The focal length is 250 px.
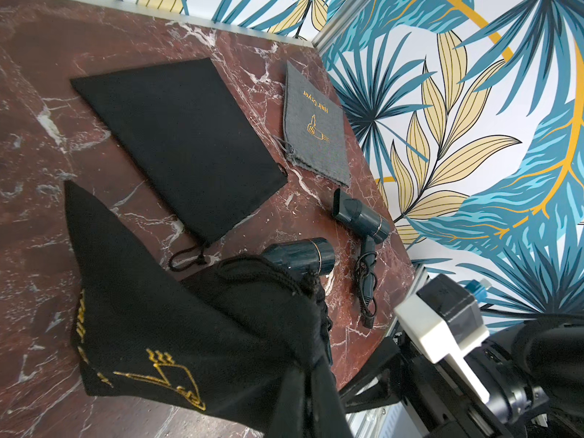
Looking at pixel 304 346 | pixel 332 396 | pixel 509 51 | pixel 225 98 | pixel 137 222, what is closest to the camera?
pixel 332 396

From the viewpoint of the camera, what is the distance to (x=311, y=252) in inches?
15.77

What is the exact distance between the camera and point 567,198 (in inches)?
20.09

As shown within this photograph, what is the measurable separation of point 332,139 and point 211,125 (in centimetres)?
32.6

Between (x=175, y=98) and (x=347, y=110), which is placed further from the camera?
(x=347, y=110)

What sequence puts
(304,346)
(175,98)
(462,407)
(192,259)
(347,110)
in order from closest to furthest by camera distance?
(304,346), (462,407), (192,259), (175,98), (347,110)

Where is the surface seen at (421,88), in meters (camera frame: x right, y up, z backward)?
(0.343, 0.324, -0.628)

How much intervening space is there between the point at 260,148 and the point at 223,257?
0.201 metres

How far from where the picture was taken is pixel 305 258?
15.30 inches

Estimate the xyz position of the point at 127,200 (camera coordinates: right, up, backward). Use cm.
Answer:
(-20.2, 2.1, -31.6)

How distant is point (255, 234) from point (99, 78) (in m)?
0.281

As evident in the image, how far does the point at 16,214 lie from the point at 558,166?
89.5cm

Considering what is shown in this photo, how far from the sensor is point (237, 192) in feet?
1.330

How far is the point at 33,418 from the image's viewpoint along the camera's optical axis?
229 mm

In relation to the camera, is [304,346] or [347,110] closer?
[304,346]

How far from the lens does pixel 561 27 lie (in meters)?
0.443

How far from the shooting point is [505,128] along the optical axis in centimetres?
54.1

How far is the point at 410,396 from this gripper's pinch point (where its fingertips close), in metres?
0.196

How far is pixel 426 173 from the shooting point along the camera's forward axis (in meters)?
0.688

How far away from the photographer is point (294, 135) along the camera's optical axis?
0.540 metres

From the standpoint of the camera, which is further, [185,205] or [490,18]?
[490,18]

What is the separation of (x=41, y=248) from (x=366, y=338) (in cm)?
53.4

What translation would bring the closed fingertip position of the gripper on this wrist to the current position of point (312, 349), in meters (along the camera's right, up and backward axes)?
(0.001, 0.007, 0.009)

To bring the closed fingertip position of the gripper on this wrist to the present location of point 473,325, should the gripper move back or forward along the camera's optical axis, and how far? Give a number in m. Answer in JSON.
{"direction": "forward", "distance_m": 0.062}

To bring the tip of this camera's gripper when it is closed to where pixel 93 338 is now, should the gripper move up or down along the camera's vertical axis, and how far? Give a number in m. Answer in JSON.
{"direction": "down", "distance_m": 0.041}

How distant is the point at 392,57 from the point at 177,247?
69.1 cm

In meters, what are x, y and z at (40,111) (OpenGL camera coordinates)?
(-0.276, 0.111, -0.288)
